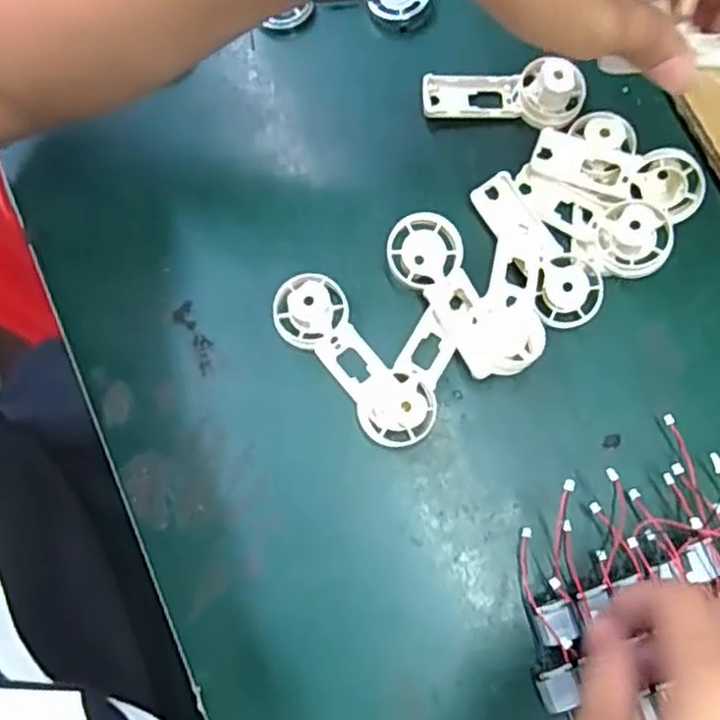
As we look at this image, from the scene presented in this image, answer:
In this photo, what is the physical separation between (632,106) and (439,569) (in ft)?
0.96

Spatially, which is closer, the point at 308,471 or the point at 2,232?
the point at 308,471

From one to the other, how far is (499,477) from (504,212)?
14.5cm

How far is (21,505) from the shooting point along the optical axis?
1.005 ft

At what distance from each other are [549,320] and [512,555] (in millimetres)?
126

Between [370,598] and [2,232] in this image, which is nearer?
[370,598]

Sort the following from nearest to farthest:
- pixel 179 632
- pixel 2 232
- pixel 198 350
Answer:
pixel 179 632 → pixel 198 350 → pixel 2 232

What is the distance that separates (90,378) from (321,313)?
0.432ft

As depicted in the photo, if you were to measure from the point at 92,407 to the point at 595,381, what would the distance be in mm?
274

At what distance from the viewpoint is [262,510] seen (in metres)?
0.38

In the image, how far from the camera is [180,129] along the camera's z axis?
423mm

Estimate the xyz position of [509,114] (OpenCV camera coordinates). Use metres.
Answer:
(0.088, -0.144, 0.416)

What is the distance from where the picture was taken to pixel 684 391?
38.3 centimetres

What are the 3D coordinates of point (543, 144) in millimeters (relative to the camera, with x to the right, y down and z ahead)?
(101, -118, 390)

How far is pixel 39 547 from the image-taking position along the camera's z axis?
0.31 metres

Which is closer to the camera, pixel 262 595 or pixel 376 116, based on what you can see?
pixel 262 595

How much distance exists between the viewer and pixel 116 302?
1.332ft

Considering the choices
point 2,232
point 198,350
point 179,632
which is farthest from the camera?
point 2,232

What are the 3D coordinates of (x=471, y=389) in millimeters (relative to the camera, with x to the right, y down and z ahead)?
(61, 16, 384)

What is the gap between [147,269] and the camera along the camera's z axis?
1.345 feet

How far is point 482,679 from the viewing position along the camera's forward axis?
0.35 meters

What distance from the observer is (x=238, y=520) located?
376 mm

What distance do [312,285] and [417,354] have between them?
0.221 feet
